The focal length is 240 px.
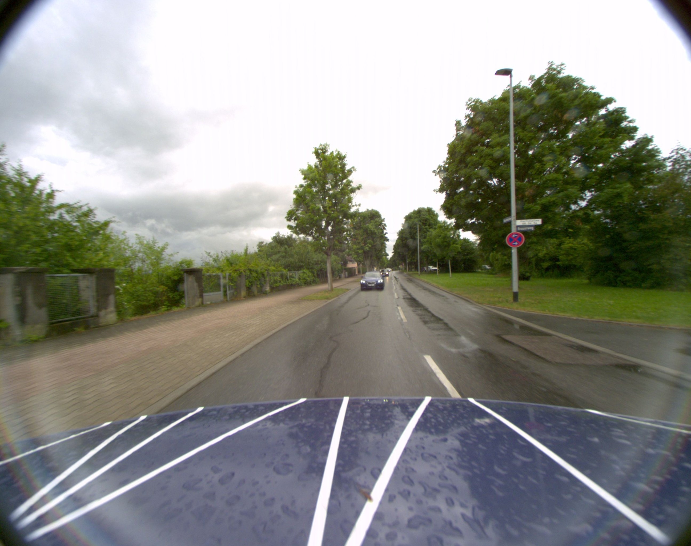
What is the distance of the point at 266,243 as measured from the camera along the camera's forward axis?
140 ft

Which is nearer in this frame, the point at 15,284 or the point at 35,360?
the point at 35,360

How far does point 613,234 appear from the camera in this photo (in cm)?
1328

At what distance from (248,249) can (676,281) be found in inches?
844

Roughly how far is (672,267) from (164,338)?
61.5 feet

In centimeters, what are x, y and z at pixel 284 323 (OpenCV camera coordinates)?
(-201, 154, 778)

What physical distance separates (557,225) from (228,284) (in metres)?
14.7

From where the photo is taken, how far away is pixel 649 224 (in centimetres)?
1054

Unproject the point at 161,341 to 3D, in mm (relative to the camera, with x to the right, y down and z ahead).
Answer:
(-4403, 1553, 5749)

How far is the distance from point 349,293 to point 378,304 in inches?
237

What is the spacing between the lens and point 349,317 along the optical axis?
28.8 feet

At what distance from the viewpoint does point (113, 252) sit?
11.0 m

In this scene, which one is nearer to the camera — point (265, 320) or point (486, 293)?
point (265, 320)

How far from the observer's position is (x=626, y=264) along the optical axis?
1250 cm

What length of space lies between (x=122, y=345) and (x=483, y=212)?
1391 cm

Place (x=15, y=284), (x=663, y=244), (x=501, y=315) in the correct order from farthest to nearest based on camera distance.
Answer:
(x=663, y=244) > (x=501, y=315) > (x=15, y=284)

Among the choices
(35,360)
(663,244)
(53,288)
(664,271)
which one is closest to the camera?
(35,360)

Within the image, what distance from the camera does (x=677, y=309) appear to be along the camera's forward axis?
7207 millimetres

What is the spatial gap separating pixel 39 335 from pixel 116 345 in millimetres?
1553

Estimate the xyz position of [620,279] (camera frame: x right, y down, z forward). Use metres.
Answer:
(13.86, 0.20, 12.29)

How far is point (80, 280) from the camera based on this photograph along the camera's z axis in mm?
6121

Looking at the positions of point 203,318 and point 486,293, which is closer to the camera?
point 203,318

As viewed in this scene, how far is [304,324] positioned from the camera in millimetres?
7777
